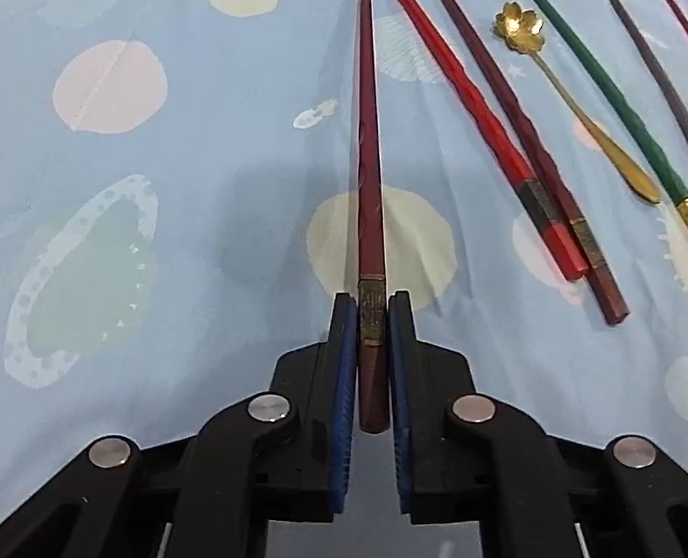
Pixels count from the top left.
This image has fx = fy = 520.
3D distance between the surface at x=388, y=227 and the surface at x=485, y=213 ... 0.04 m
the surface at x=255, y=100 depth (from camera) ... 0.18 m
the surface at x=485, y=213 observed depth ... 0.17 m
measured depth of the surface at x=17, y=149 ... 0.15 m
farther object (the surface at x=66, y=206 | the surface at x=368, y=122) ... the surface at x=368, y=122
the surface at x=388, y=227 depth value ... 0.16 m
